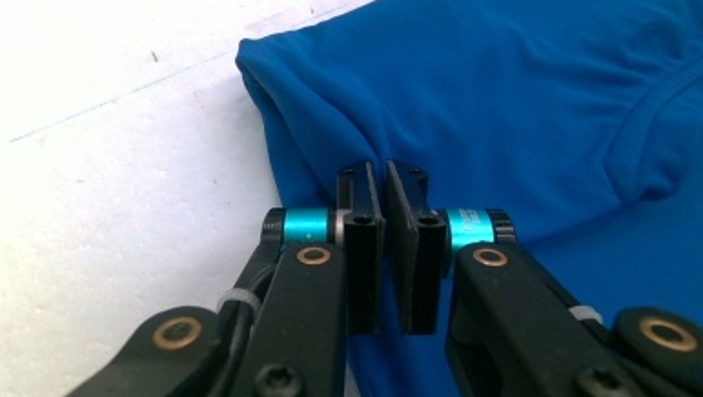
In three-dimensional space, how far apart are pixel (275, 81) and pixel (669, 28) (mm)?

174 mm

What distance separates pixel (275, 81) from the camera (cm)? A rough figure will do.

12 cm

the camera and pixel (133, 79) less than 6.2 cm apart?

nope

